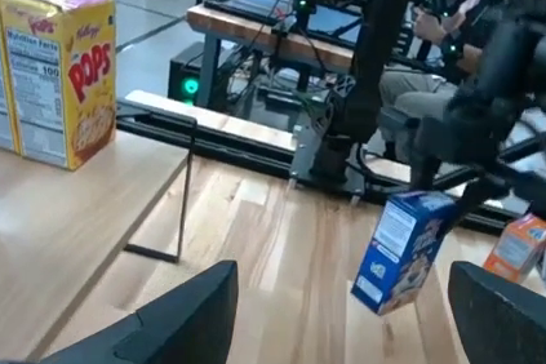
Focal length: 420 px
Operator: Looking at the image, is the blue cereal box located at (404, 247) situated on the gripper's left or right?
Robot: right
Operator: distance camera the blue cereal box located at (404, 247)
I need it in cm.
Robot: 39.8 centimeters
